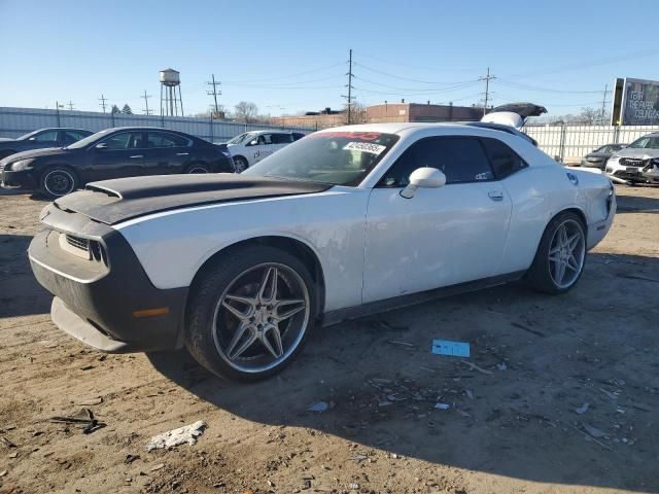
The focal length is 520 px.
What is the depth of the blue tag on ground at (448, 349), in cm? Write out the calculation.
Edges: (431, 346), (470, 350)
True size ≈ 27.9 cm
Size in the image = √((470 - 431)² + (350 - 346)²) = 39 px
Depth = focal length · true size / size in the image = 520 · 27.9 / 39 = 372.0 cm
